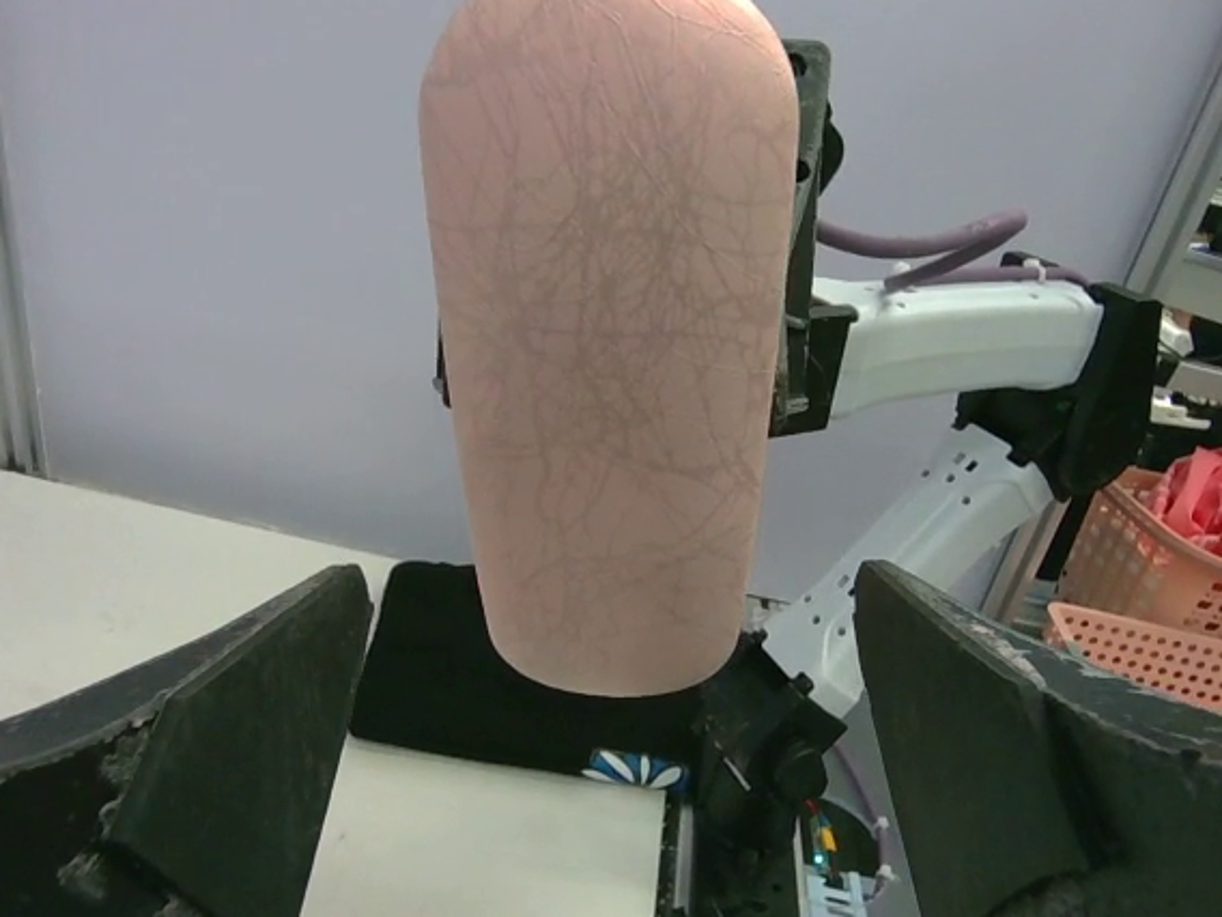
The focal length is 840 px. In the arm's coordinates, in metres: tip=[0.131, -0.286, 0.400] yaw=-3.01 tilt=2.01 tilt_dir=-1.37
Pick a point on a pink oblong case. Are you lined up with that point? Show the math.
Pink oblong case: at (609, 100)
Spot straight below the gripper: (606, 578)
Error right in the picture: about -0.010 m
Error up in the picture: about 0.005 m
Picture right, in the arm's axes = (cos(yaw), sin(yaw)) = (cos(-3.01), sin(-3.01)) = (-0.991, -0.131)
Picture up, in the arm's axes = (-sin(yaw), cos(yaw)) = (0.131, -0.991)
Move = error right * picture right + error up * picture up = -0.010 * (-0.991, -0.131) + 0.005 * (0.131, -0.991) = (0.011, -0.004) m
Target = tip + move = (0.131, -0.286) + (0.011, -0.004) = (0.142, -0.290) m
Length of the move = sqrt(0.011^2 + (-0.004)^2) = 0.012 m
Lined up (within 0.02 m)? 0.012 < 0.02, so yes
